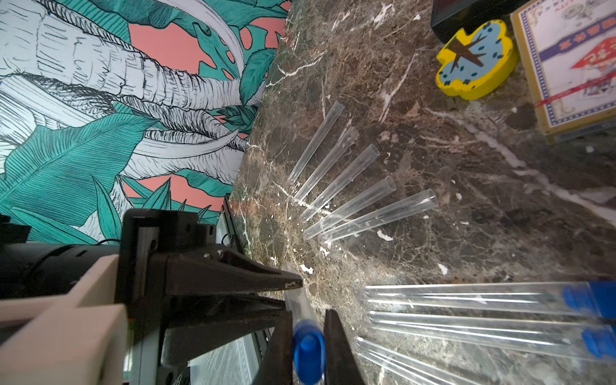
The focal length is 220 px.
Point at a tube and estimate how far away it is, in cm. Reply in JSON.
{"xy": [337, 110], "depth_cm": 31.0}
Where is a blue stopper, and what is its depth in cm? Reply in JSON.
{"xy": [309, 342], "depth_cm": 8.4}
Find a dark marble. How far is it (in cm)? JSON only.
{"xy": [523, 222], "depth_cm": 13.8}
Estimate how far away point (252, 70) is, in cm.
63.4
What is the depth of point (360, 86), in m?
0.288
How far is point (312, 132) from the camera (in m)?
0.364
